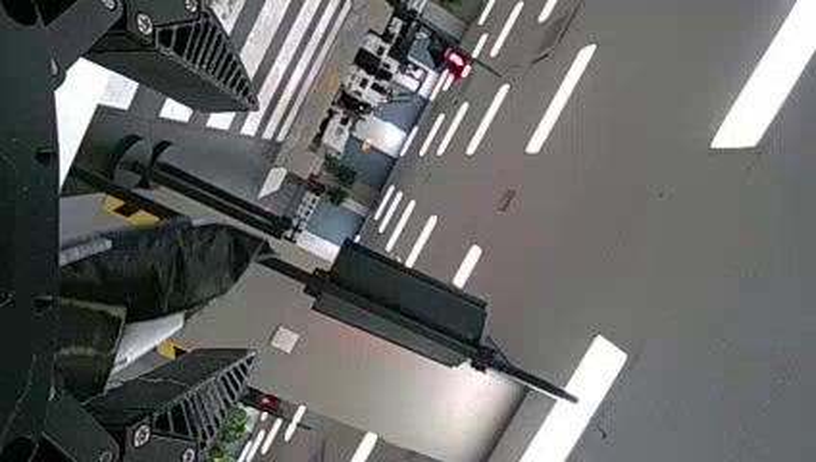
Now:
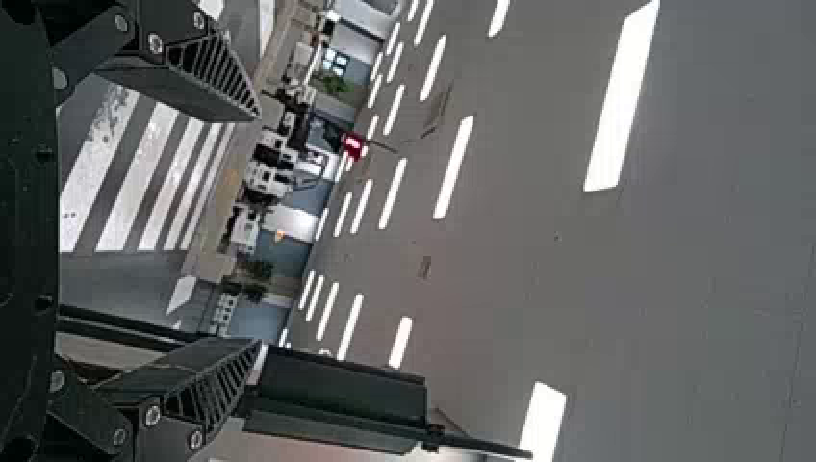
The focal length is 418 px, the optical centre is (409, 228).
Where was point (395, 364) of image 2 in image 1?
[459, 285]
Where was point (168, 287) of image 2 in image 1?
[262, 174]
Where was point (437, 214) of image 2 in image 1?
[531, 149]
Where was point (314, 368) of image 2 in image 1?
[384, 270]
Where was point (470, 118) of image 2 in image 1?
[592, 47]
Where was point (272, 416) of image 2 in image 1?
[339, 302]
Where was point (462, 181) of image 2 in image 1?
[566, 117]
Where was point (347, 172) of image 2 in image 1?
[444, 91]
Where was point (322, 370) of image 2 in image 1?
[391, 273]
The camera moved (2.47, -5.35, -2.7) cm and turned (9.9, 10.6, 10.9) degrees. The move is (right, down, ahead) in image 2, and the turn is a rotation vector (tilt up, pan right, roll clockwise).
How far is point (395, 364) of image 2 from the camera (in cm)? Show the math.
Match in image 1: (459, 285)
Lens distortion: small
With the camera's turn undone = (459, 285) rotated by (-9.9, -10.6, -10.9) degrees = (399, 357)
Disparity in y = 357 - 364 = -7 px, too small to triangulate
Depth by eye ≈ 448.2 cm
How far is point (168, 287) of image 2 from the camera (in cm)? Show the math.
Match in image 1: (262, 174)
Lens distortion: small
With the camera's turn undone = (262, 174) rotated by (-9.9, -10.6, -10.9) degrees = (167, 284)
Disparity in y = 284 - 287 = -3 px, too small to triangulate
Depth by eye ≈ 537.6 cm
